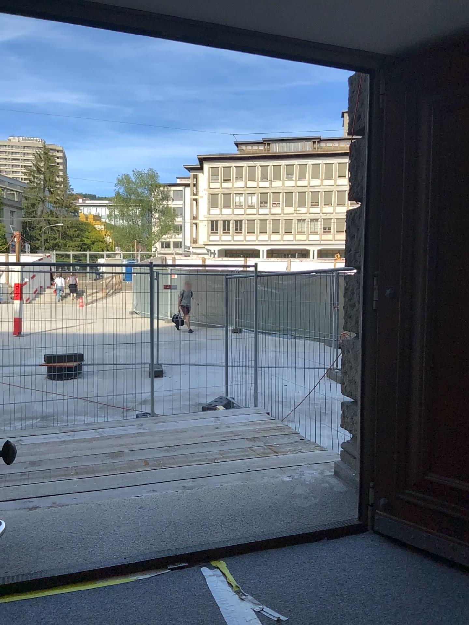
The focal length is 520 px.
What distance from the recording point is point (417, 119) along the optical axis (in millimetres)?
2953

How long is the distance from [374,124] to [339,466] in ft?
8.46

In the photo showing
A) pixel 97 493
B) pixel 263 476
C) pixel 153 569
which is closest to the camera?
pixel 153 569

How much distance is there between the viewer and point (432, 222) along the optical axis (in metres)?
2.89

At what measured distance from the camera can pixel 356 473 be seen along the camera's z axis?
3.52 m

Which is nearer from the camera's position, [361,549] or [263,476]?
[361,549]

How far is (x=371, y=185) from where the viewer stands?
3205 millimetres

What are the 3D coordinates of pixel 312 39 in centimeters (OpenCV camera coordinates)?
(44, -149, 291)

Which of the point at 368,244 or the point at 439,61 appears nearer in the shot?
the point at 439,61

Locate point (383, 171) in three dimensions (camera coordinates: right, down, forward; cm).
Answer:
(90, -81, 312)

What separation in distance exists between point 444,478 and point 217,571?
1.34m

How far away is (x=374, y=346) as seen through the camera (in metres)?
3.25

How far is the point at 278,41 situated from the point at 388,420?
2.29 m

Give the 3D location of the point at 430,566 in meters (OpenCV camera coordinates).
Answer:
(1.08, 1.44, 2.87)

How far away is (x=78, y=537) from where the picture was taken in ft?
10.1

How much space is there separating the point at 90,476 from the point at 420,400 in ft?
8.39

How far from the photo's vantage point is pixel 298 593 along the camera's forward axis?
8.63 ft

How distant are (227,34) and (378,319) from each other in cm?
185

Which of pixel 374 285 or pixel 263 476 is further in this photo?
pixel 263 476

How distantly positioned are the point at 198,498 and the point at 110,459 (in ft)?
3.60

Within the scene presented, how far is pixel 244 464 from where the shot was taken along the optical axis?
14.3ft

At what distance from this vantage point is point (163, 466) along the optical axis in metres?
4.28

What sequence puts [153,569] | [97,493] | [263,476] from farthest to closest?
1. [263,476]
2. [97,493]
3. [153,569]
